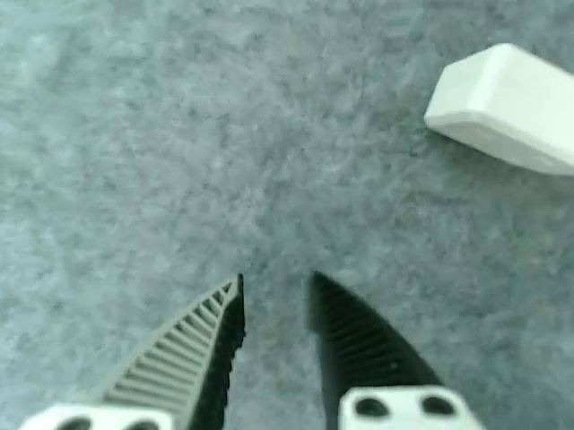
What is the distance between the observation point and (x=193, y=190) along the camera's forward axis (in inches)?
5.16

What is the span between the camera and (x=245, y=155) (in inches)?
5.16

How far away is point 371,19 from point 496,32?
42 mm

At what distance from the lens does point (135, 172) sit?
13.0 centimetres

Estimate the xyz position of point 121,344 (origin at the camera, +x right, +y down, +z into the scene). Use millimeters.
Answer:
(-54, 43, 135)

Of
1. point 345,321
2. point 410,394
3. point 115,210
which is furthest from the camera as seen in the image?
point 115,210

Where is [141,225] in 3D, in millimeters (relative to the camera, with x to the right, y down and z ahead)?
(-47, 3, 131)

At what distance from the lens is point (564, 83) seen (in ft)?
0.349

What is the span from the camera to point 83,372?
5.30 inches

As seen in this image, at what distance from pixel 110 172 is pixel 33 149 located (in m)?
0.025

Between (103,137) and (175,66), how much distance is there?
32mm

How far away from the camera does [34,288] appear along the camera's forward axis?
13.1 centimetres

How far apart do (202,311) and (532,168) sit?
0.112m

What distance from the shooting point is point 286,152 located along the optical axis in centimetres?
13.2

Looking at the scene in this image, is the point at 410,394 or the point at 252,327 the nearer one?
the point at 410,394

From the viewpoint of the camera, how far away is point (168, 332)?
98 mm

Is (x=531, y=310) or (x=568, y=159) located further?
(x=531, y=310)

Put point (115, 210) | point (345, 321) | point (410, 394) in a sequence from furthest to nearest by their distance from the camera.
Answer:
point (115, 210)
point (345, 321)
point (410, 394)

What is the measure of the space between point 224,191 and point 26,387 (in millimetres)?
93

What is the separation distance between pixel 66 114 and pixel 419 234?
0.394 ft

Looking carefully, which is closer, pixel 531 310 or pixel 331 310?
pixel 331 310

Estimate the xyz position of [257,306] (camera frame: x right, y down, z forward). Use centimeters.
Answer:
(-0.9, 3.1, 13.6)

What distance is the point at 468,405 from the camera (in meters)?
0.143
